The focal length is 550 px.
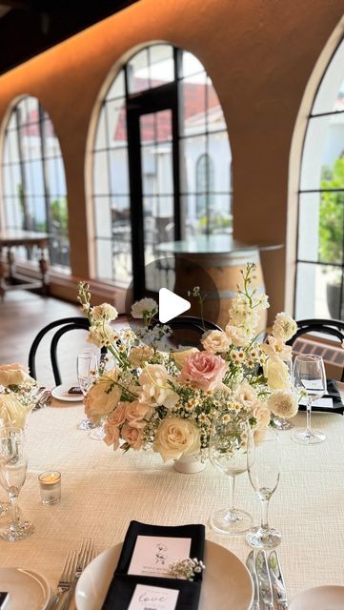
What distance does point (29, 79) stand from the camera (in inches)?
316

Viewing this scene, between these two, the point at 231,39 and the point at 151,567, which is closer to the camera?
the point at 151,567

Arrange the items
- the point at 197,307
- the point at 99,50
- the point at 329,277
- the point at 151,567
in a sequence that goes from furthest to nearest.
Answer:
the point at 329,277 > the point at 99,50 > the point at 197,307 > the point at 151,567

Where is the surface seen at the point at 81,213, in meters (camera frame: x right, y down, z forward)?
(-1.18, -1.20, 7.19)

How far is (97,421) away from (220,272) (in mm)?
2338

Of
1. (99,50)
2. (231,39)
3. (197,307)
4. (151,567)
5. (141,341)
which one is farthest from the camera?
(99,50)

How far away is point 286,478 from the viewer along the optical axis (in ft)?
4.49

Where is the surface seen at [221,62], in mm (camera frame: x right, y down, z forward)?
(399, -1955, 4441)

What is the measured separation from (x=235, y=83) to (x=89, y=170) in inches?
121

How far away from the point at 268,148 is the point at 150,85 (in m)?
2.29

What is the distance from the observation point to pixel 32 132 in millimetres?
8750

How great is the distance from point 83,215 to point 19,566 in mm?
6337

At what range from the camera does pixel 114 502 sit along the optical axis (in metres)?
1.30

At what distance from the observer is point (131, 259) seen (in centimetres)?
672

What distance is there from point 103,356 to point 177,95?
4.38 m

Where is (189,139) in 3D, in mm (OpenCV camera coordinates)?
(173, -1664, 5547)

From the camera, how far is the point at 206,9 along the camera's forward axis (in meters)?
4.54

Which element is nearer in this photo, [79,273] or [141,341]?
[141,341]

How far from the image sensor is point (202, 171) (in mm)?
5727

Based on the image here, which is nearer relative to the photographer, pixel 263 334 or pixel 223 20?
pixel 263 334

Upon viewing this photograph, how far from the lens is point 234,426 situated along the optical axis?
117 centimetres

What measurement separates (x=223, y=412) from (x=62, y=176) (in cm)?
736

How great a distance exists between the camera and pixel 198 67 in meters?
5.23
